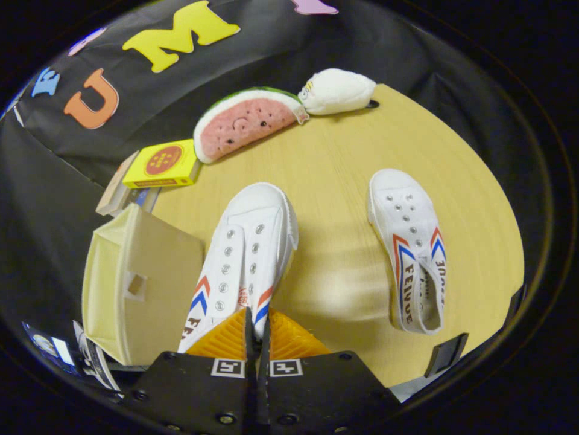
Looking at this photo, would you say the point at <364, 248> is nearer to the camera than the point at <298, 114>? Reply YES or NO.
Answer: YES
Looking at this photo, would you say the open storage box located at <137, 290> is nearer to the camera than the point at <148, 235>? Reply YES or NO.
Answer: YES
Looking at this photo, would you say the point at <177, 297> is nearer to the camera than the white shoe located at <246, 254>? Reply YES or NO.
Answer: NO
